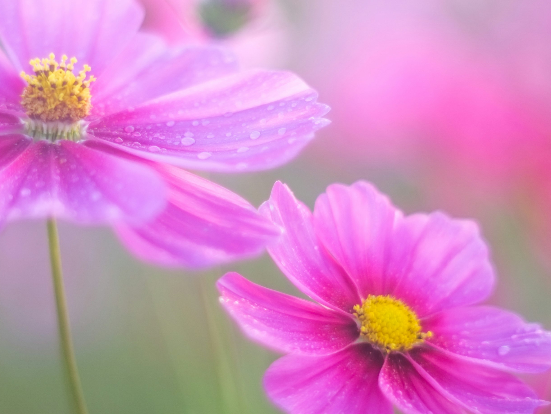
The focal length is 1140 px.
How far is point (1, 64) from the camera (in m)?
0.209
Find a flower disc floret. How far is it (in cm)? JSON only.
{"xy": [389, 324], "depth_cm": 17.7}
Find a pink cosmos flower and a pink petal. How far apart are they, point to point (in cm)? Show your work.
Pink cosmos flower: pixel (65, 116), depth: about 19.7 cm
Pink petal: pixel (221, 122), depth: about 18.7 cm
Difference across the image: about 2.7 cm
Depth difference = 19.7 - 18.7 = 1.0 cm
Distance = sqrt(difference across the image^2 + depth difference^2) = sqrt(2.7^2 + 1.0^2) = 2.9 cm
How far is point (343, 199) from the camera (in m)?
0.178
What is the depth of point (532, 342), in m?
0.172
